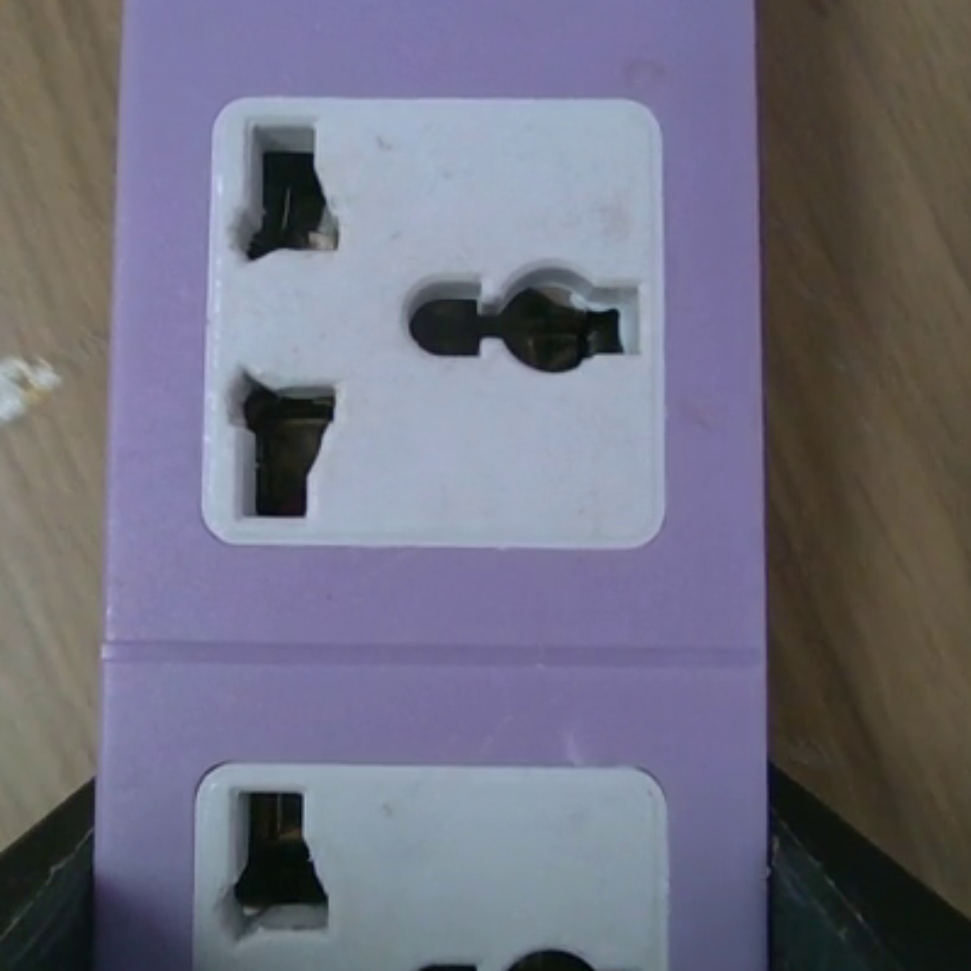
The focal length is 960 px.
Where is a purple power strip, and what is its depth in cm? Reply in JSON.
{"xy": [249, 653], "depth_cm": 6.8}
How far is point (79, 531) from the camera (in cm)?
10.1
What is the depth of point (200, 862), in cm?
6.7
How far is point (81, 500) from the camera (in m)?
0.101
